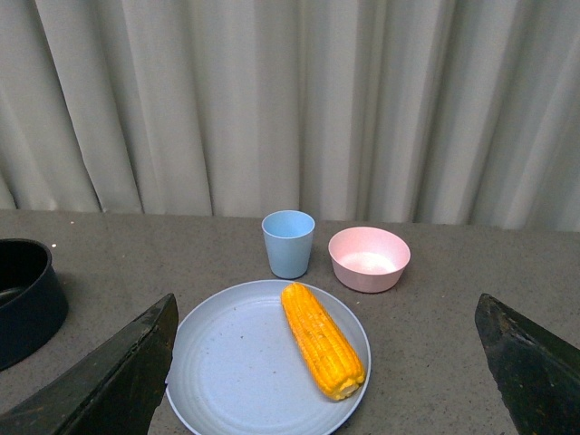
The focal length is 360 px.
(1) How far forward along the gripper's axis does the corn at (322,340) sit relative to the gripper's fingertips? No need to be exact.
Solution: 8 in
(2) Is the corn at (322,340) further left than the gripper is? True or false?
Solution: false
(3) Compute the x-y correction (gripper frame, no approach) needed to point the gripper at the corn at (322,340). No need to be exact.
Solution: 1 in right, then 9 in down
